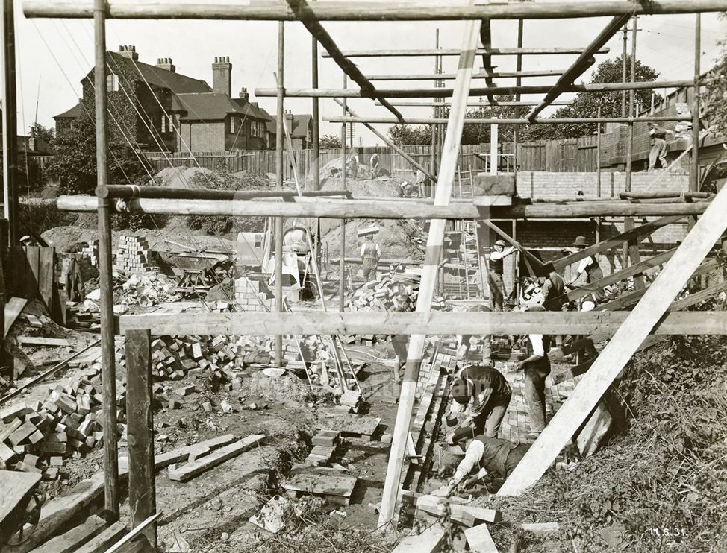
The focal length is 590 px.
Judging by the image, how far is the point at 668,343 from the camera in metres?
5.70

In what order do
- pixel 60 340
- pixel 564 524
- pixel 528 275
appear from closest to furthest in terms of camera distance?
pixel 564 524 < pixel 60 340 < pixel 528 275

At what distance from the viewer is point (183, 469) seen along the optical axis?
6.13 m

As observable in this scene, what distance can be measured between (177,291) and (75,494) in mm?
15488

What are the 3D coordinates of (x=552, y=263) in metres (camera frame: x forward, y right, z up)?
(8.17, 2.61, 0.18)

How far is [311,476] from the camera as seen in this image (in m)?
6.43

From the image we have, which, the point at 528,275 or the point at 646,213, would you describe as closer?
the point at 646,213

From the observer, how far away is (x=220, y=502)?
17.7ft

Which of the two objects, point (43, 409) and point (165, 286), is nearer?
point (43, 409)

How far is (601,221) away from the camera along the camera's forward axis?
16610mm

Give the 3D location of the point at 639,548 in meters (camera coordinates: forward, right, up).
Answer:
(3.88, 1.81, -1.79)

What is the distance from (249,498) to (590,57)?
5110mm

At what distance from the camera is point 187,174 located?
34.2m

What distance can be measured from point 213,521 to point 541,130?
179 ft

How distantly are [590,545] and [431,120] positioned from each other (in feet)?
24.8

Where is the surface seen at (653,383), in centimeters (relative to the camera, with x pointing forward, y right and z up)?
(542, 265, -98)

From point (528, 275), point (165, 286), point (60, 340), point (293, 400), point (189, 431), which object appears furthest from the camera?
point (165, 286)

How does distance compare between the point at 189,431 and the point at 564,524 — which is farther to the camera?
the point at 189,431

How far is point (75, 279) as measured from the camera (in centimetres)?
1808

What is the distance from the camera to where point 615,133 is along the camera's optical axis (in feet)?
90.4

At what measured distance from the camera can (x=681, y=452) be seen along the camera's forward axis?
4586 millimetres

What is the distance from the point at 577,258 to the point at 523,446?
3210 mm

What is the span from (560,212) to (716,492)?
2.23 meters
